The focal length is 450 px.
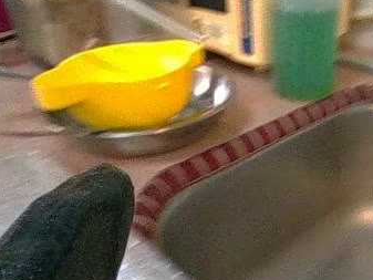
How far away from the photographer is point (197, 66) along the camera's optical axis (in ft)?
1.23

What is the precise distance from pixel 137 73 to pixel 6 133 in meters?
0.13

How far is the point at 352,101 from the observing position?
16.69 inches

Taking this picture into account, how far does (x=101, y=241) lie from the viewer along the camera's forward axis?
8.0 centimetres

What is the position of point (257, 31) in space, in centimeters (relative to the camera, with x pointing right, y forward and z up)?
(6.9, 43.3, 10.5)

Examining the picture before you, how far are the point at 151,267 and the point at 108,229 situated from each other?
0.13 meters

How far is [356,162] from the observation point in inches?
17.23

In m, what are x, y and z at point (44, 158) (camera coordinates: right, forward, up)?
(-0.098, 0.326, -0.014)

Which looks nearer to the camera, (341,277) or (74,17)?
(341,277)

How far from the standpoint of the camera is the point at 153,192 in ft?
1.02

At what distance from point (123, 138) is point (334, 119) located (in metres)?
0.20

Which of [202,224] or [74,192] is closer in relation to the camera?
[74,192]

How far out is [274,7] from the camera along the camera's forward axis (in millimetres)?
398

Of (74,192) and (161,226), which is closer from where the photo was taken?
(74,192)

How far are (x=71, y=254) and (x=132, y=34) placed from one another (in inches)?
18.47

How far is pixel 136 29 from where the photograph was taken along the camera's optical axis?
51.1 cm

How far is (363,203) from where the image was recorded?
457mm
